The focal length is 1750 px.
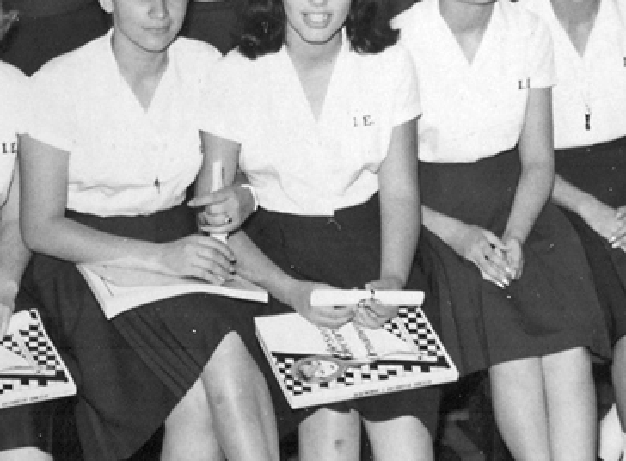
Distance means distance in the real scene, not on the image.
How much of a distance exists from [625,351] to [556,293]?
29 centimetres

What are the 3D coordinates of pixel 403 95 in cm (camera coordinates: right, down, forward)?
(19, -28, 365)

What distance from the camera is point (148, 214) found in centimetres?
368

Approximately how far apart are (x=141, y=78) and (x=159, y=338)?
0.55 metres

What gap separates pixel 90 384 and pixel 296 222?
1.89ft

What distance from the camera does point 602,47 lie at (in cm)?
396

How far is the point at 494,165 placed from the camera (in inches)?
152

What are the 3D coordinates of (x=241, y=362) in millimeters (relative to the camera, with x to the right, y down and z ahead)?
(-141, 259, 3458)

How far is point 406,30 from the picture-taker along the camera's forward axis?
12.5 feet

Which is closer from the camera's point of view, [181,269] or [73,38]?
[181,269]

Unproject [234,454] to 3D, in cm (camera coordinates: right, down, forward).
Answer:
(-15, 44, 344)

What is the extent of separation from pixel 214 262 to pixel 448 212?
2.05ft

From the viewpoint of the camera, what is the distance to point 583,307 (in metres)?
3.71

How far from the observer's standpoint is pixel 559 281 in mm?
3754

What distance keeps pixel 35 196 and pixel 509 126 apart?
1.05 metres

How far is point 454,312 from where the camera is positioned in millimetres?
3722

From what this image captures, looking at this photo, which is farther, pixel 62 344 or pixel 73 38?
pixel 73 38

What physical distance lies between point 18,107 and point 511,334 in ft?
3.69

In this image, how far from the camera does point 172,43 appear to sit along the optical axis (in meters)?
3.70

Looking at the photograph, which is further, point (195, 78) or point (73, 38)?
point (73, 38)

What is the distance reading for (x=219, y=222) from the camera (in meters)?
3.55
